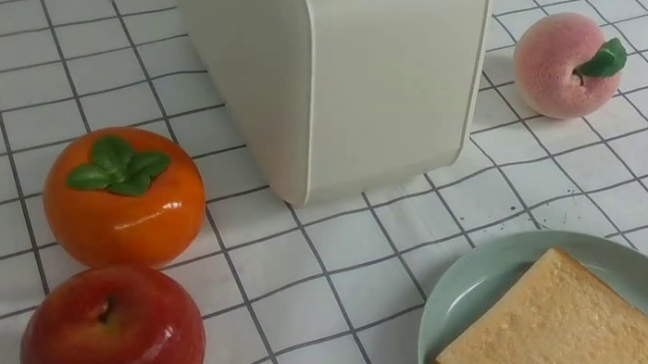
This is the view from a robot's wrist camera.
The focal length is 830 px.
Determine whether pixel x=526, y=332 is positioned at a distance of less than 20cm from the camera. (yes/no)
no
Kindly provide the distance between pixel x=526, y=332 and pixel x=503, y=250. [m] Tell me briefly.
From pixel x=526, y=332 to pixel x=503, y=250 it is 0.07m.
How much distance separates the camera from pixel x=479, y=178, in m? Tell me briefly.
The range from the camera to pixel x=479, y=178 is 0.56m.
